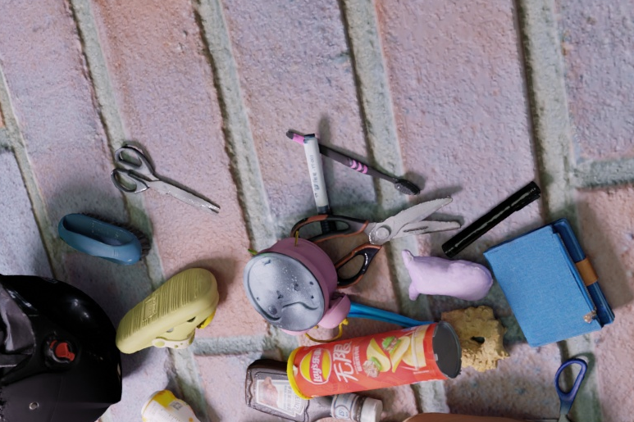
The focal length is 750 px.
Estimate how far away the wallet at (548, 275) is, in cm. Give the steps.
Opposite edges: (527, 232), (576, 336)
Physical span across the line of sight ≈ 13.2 cm
Apparent span = √((576 − 527)² + (336 − 232)²) = 115 px
Depth = focal length × physical span / apparent span = 750 × 13.2 / 115 = 86.1 cm
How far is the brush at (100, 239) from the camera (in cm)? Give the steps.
Opposite edges: (58, 224), (143, 254)
Physical span across the line of sight ≈ 13.1 cm
Apparent span = √((143 − 58)² + (254 − 224)²) = 90 px
Depth = focal length × physical span / apparent span = 750 × 13.1 / 90 = 109.2 cm
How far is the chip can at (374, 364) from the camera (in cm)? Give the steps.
Opposite edges: (287, 378), (460, 346)
Physical span across the line of sight ≈ 21.8 cm
Apparent span = √((460 − 287)² + (378 − 346)²) = 176 px
Depth = focal length × physical span / apparent span = 750 × 21.8 / 176 = 92.9 cm
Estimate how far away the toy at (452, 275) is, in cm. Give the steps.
Opposite edges: (408, 273), (492, 275)
Physical span across the line of sight ≈ 10.1 cm
Apparent span = √((492 − 408)² + (275 − 273)²) = 84 px
Depth = focal length × physical span / apparent span = 750 × 10.1 / 84 = 90.2 cm
